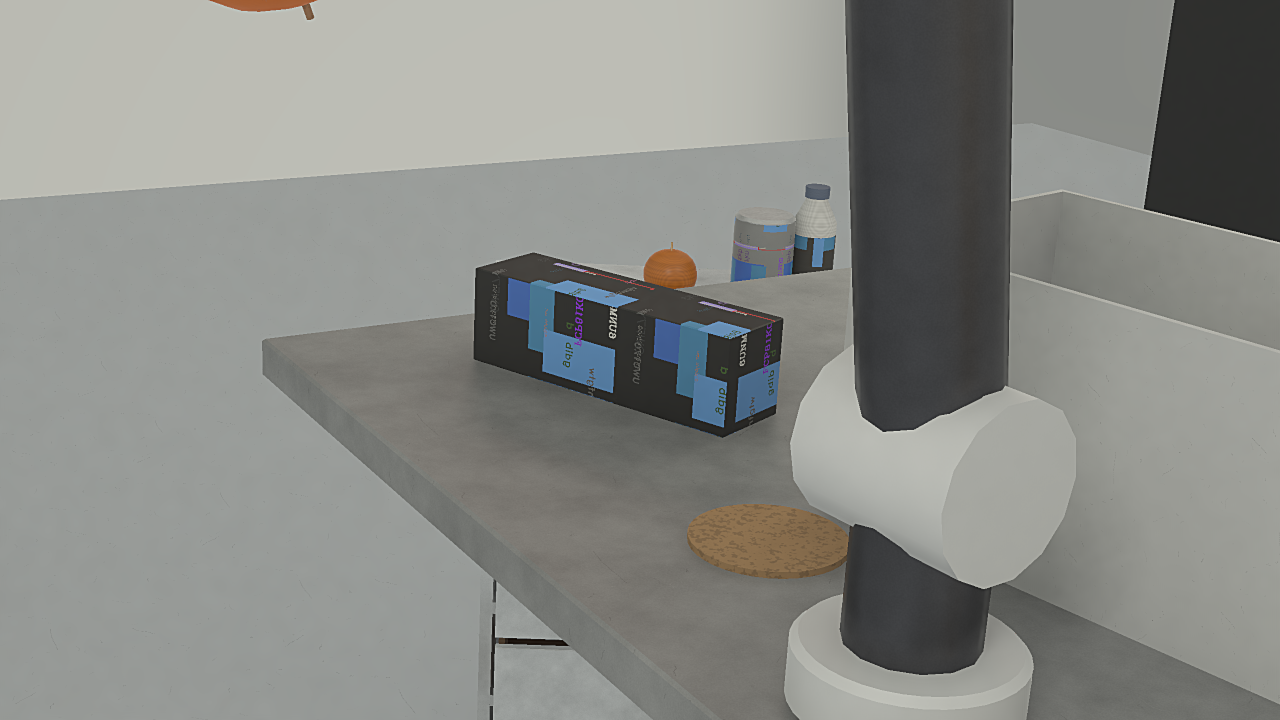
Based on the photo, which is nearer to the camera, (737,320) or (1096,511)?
(1096,511)

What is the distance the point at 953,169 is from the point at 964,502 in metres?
0.14

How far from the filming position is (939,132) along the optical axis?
2.262ft

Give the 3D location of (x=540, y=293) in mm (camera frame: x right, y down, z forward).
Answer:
(-69, -46, 1214)

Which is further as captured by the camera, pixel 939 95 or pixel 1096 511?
pixel 1096 511

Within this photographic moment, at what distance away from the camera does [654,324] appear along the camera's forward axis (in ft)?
3.80

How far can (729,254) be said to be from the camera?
16.295 ft

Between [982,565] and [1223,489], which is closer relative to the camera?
[982,565]

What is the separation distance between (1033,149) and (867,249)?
20.111 feet

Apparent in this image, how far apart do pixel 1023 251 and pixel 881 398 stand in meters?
0.39

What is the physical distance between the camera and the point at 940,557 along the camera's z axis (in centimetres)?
73.9

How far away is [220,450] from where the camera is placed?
3.39 m

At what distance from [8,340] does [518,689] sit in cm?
222.5

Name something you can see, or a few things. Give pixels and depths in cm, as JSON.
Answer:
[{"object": "box", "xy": [629, 342], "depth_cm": 117.5}]

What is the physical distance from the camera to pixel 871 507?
762 millimetres

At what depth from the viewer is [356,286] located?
447.7cm

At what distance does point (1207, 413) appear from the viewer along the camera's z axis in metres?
0.85

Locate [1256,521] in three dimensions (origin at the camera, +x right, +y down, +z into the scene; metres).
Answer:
(0.295, 0.077, 0.838)
